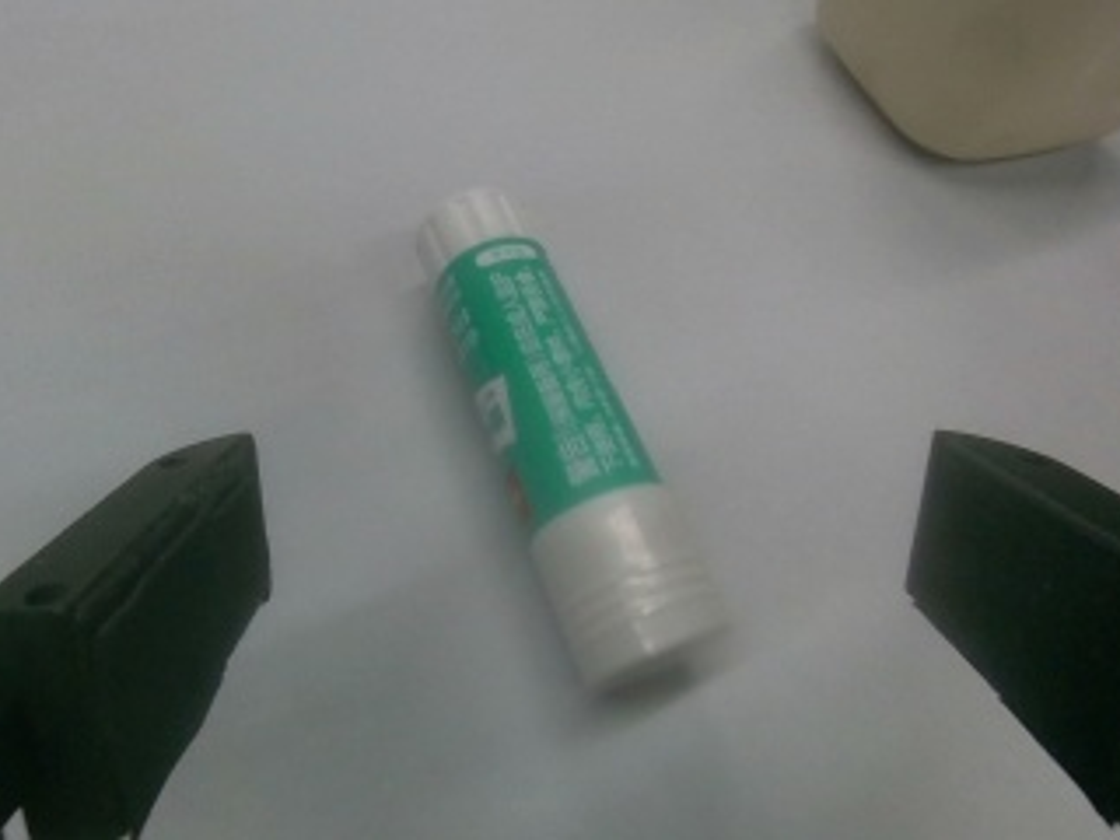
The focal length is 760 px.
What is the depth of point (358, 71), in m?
0.206
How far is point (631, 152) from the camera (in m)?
0.204
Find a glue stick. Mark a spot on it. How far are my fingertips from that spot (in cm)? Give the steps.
Where the fingertips would meet: at (580, 470), depth ≈ 11.4 cm
Glue stick: at (568, 428), depth ≈ 12.9 cm
Ahead = object depth − fingertip depth = 12.9 − 11.4 = 1.5 cm
Right of the fingertips ≈ -0.1 cm
Down from the fingertips ≈ -0.6 cm
Total distance = √(ahead² + right² + down²) = √(1.5² + (-0.1)² + (-0.6)²) = 1.6 cm
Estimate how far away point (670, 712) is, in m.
0.131
